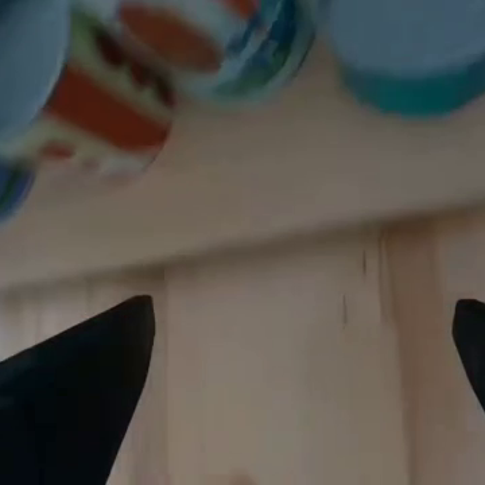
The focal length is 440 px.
Q1. How much must you move, and which ways, to put your fingers on the low teal can at <426, 51> (millimetres)?
A1. 31 mm to the right / 65 mm up / 32 mm forward.

